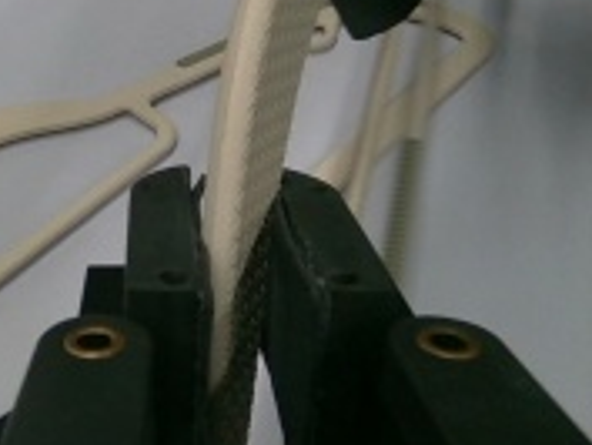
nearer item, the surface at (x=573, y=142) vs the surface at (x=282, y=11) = surface at (x=282, y=11)
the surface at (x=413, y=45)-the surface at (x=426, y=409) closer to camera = surface at (x=426, y=409)
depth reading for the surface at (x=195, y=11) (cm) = 31.2
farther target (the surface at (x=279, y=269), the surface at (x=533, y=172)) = surface at (x=533, y=172)
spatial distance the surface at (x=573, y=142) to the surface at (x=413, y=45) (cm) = 7.2
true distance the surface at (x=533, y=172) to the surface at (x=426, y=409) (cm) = 22.8
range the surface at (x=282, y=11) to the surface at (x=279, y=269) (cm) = 3.3
